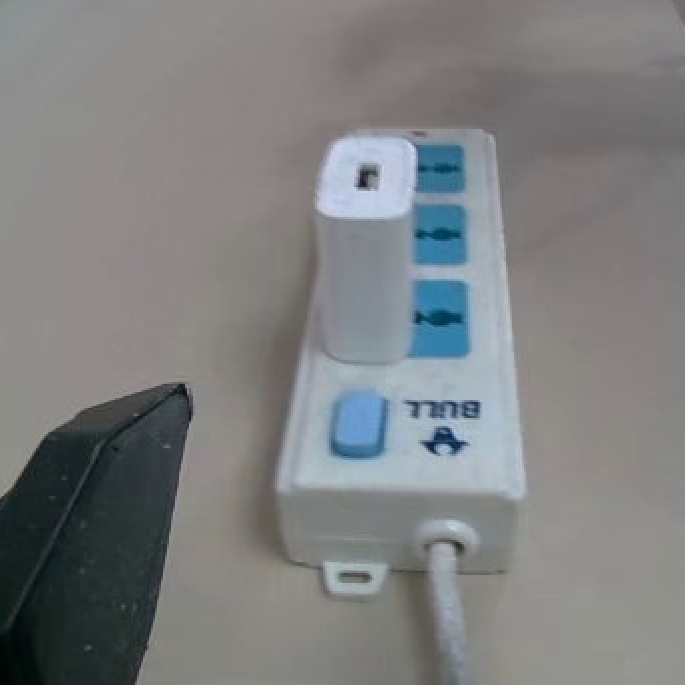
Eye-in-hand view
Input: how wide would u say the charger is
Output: Around 1 inch.
